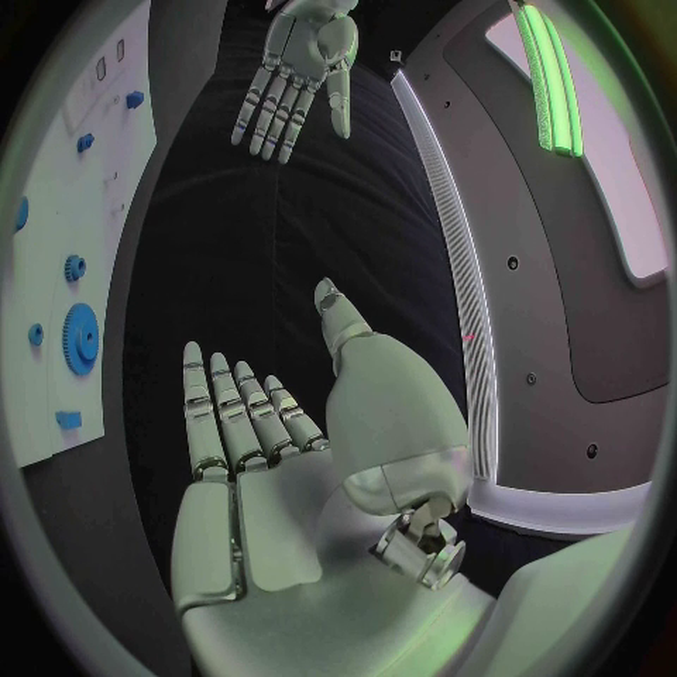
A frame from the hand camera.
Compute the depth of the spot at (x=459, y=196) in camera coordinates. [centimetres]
116.4 centimetres

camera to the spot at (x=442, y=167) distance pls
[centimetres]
123.0 centimetres

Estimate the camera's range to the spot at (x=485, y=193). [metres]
1.008 metres

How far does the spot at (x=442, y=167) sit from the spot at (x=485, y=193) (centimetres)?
43.8 centimetres

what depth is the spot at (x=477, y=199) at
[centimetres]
106.6 centimetres

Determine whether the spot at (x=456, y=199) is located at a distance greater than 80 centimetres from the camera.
yes

